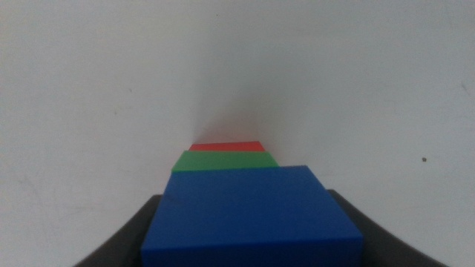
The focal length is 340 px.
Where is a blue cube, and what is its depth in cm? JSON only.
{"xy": [248, 217], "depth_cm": 11.9}
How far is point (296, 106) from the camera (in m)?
0.254
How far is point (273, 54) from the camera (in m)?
0.250
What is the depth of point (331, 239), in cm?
9.7
